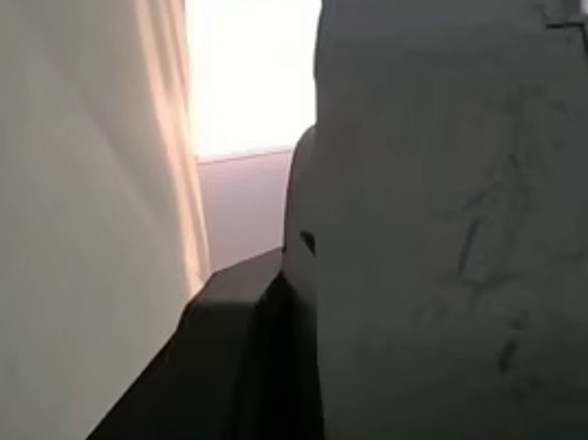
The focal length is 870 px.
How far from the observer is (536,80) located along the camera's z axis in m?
0.086

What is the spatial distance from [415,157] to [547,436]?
0.029m

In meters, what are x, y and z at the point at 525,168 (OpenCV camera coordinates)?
(0.022, -0.005, 0.081)

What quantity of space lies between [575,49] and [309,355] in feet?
0.136

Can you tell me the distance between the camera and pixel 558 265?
0.247ft

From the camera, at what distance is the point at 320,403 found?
3.24 inches

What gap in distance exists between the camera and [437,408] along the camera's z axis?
7.4cm

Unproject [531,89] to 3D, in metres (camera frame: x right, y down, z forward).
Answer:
(0.024, -0.013, 0.086)

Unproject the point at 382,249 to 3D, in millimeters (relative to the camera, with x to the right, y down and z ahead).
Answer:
(8, 3, 80)

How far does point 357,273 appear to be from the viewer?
0.079 metres

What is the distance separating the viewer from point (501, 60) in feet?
0.292

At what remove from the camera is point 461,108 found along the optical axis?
86mm

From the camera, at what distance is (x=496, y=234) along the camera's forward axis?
0.078 metres

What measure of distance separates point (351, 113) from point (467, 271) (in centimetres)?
2.2

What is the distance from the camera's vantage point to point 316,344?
0.083 meters
